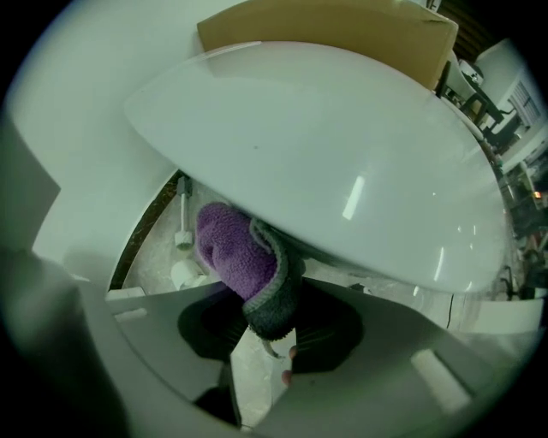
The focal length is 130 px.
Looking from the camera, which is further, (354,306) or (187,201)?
(187,201)

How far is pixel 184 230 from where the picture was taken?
52.3 centimetres

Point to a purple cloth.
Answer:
(229, 252)

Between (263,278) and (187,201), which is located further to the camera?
(187,201)

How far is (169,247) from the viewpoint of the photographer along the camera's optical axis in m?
0.546

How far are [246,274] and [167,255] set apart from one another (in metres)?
0.719

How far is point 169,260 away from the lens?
20.60 inches

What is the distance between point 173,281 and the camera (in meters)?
0.383

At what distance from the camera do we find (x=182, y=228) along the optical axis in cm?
52.2

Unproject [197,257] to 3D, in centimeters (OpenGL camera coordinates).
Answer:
(-33.9, -18.1, -51.6)

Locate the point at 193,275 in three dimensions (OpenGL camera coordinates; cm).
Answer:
(-29.3, -21.6, -41.0)

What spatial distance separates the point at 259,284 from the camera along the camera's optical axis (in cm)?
6.5

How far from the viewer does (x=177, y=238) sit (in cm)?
48.6

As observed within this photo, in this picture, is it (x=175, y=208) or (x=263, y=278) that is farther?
(x=175, y=208)

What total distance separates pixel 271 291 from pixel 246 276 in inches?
0.64

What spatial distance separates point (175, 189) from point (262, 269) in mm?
816

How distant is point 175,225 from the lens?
585mm

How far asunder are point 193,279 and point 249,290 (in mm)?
512
